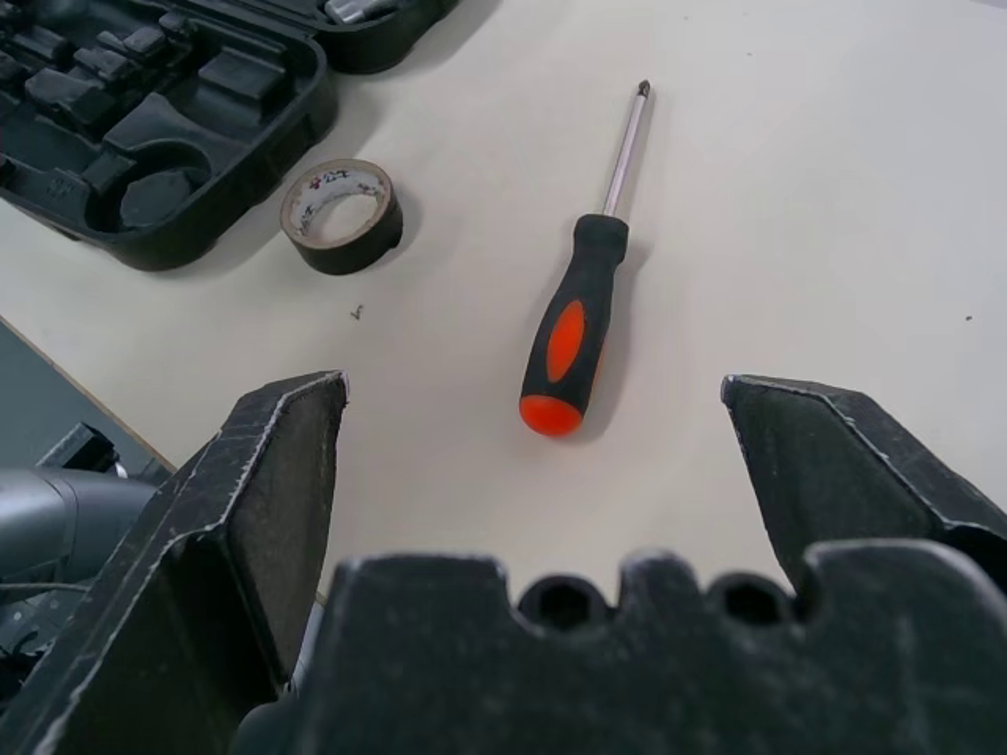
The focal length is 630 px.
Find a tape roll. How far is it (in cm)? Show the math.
Position in the image: (337, 180)
Edge pixels: (296, 248), (390, 182)
Size in the image = √((390 - 296)² + (248 - 182)²) = 115 px
Real size ≈ 4.9 cm
Distance = focal length · real size / size in the image = 630 · 4.9 / 115 = 26.8 cm
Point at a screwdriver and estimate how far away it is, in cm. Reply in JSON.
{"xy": [568, 346], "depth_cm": 21.4}
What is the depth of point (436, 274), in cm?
26.2
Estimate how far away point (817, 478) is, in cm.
7.8
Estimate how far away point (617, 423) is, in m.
0.221
